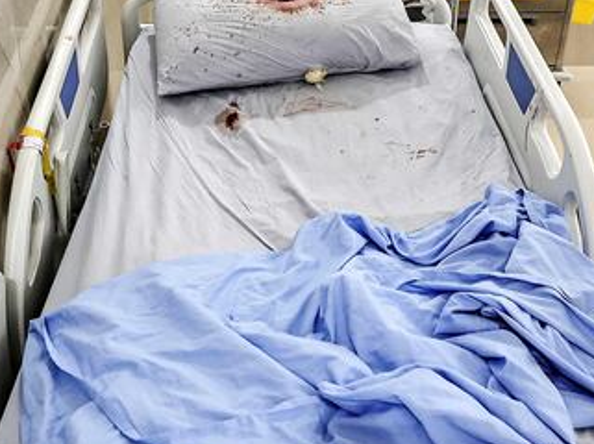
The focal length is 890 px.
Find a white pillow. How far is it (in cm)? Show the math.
Pixel: (280, 30)
Opposite edges: (156, 41), (408, 17)
Apparent size = sqrt((408 - 156)^2 + (41 - 17)^2) = 253 px
Physical size ≈ 57.3 cm
Depth = focal length * physical size / apparent size = 890 * 57.3 / 253 = 201.6 cm
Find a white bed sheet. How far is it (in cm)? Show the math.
Pixel: (280, 161)
Opposite edges: (84, 206), (491, 117)
Apparent size = sqrt((491 - 84)^2 + (206 - 117)^2) = 417 px
Physical size ≈ 82.5 cm
Depth = focal length * physical size / apparent size = 890 * 82.5 / 417 = 176.1 cm
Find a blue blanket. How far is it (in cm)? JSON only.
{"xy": [306, 398], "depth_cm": 109.9}
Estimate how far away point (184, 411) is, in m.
1.10
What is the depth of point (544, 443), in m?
1.05
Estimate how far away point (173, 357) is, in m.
1.18
